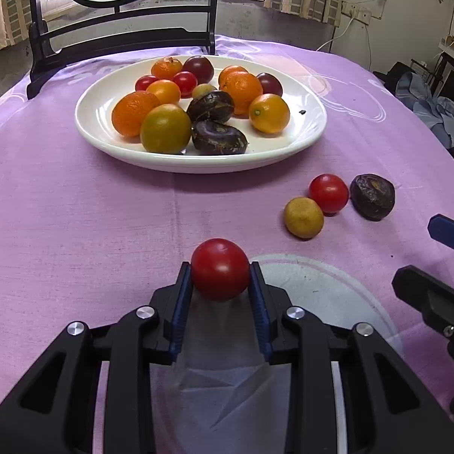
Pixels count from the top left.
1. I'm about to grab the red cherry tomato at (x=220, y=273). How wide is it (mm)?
28 mm
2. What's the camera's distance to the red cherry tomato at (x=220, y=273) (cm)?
10.4 cm
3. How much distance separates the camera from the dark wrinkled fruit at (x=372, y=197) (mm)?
154 mm
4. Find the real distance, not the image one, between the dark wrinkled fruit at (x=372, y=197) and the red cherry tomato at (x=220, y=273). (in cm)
13.7 cm
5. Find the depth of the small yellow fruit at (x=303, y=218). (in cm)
13.5 cm
